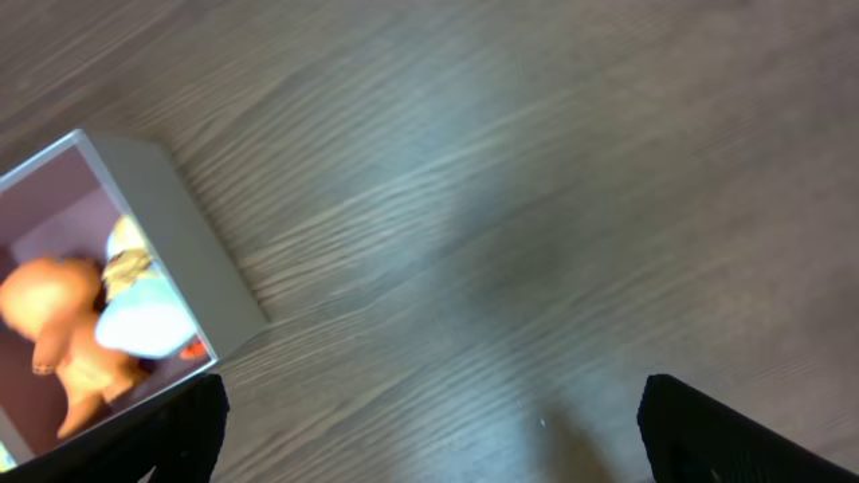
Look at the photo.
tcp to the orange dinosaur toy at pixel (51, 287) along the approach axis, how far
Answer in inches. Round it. 9in
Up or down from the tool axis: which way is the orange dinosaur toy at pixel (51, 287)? down
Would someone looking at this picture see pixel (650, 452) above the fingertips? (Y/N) N
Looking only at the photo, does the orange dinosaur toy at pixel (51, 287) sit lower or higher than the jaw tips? higher
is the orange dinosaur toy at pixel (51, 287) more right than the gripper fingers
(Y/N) N
